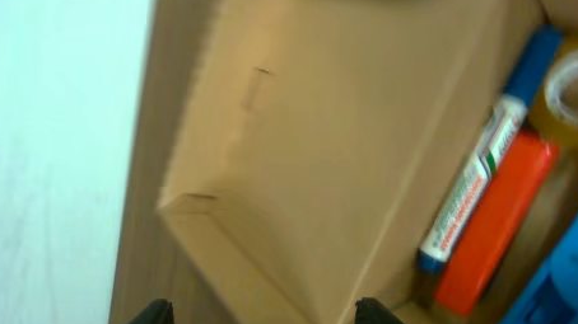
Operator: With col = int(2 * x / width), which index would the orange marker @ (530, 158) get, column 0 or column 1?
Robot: Column 1
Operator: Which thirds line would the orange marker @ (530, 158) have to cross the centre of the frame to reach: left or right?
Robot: Left
